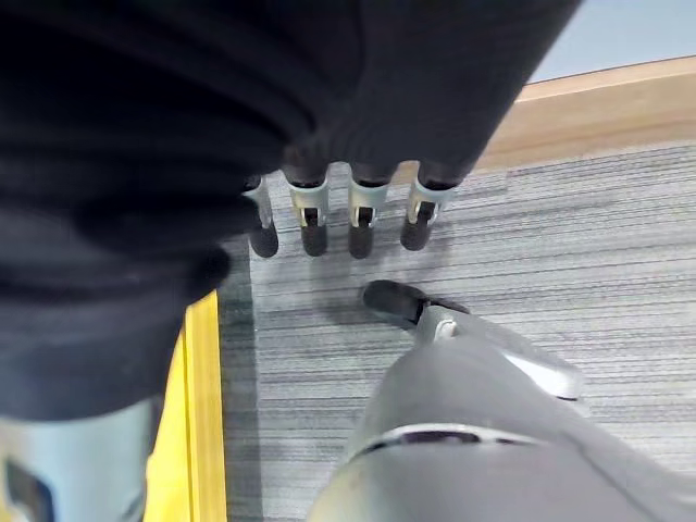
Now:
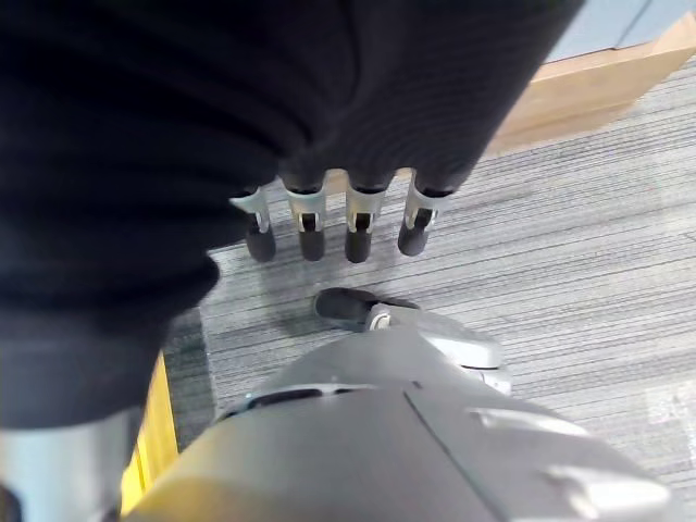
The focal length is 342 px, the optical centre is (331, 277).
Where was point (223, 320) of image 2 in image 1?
[272, 300]
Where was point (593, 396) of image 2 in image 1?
[651, 430]
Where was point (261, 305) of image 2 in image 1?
[309, 289]
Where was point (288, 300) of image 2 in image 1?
[336, 288]
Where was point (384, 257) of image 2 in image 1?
[437, 255]
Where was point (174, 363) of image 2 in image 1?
[224, 334]
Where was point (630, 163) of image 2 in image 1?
out of view
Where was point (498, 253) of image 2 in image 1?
[565, 265]
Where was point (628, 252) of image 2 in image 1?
out of view
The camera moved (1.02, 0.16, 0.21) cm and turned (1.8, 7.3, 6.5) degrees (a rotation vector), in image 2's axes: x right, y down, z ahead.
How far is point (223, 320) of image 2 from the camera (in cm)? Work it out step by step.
Match in image 1: (272, 300)
Lens distortion: small
Without the rotation = (272, 300) rotated by (-1.8, -7.3, -6.5) degrees = (229, 321)
Shift in x = 229 - 223 = 6 px, too small to triangulate
Depth by eye: about 60.7 cm
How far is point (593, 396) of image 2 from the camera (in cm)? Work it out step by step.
Match in image 1: (651, 430)
Lens distortion: small
Without the rotation = (651, 430) rotated by (-1.8, -7.3, -6.5) degrees = (595, 395)
Shift in x = 595 - 593 = 2 px, too small to triangulate
Depth by eye: about 57.5 cm
